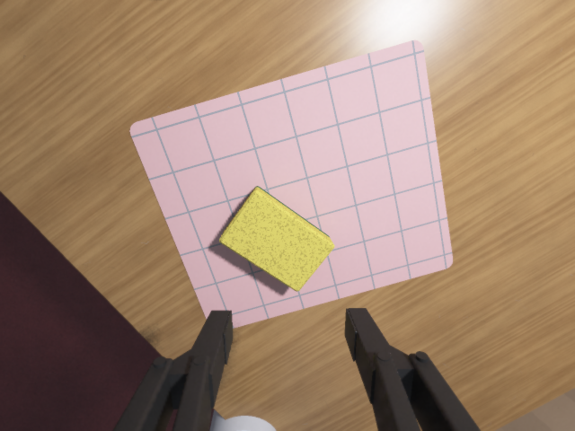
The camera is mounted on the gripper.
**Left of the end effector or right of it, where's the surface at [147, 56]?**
Left

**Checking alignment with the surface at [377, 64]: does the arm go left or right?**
Right

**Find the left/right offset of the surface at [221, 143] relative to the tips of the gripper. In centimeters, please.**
6 cm to the left

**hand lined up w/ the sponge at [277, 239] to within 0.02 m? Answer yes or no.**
Yes

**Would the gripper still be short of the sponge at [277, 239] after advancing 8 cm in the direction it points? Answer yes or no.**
Yes

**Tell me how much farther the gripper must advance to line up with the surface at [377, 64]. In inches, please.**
6 in

